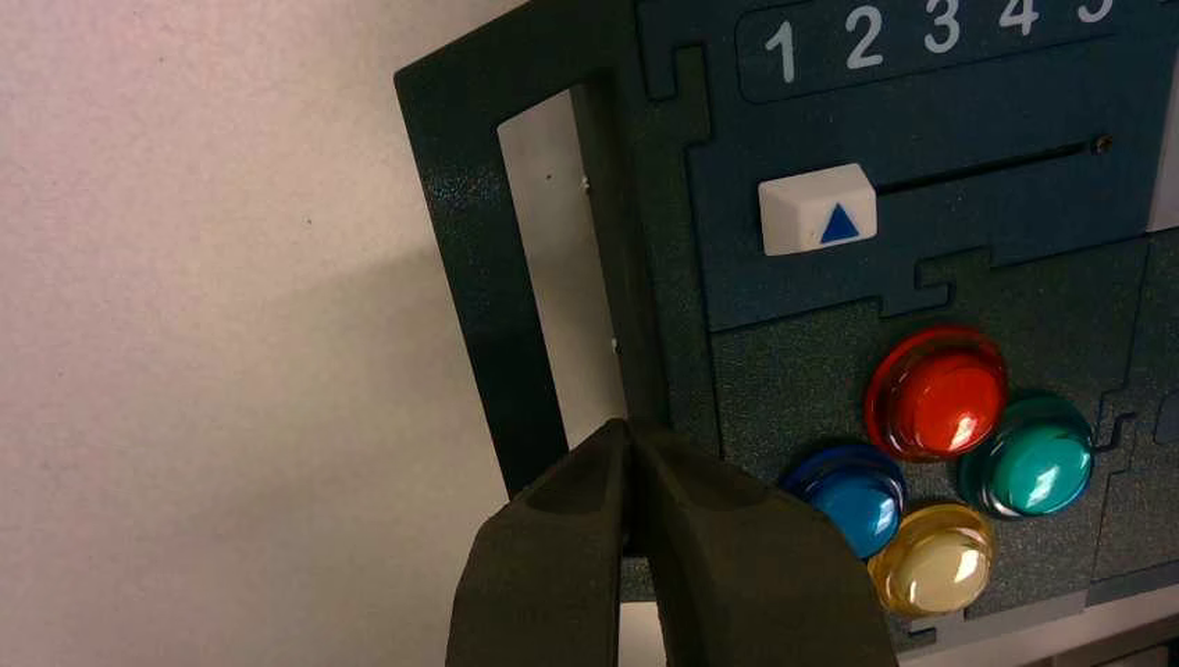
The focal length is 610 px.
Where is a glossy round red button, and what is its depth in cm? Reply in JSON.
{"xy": [948, 403], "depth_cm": 12.5}
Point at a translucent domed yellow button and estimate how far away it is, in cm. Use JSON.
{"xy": [934, 571], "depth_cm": 14.3}
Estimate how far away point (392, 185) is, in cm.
19.2
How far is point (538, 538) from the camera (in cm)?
8.1
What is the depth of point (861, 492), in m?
0.133
